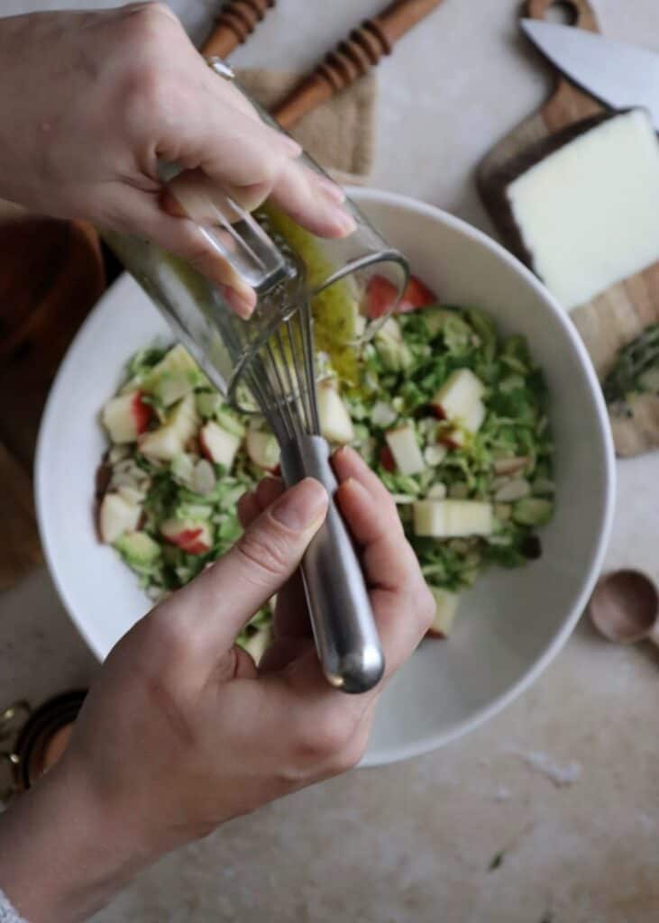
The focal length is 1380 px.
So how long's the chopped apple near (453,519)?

Around 37 mm, longest side.

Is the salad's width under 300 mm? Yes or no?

Yes.

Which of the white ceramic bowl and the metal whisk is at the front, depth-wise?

That's the metal whisk.

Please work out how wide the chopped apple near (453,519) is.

I'd say 18 mm.

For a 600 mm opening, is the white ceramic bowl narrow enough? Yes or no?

Yes.

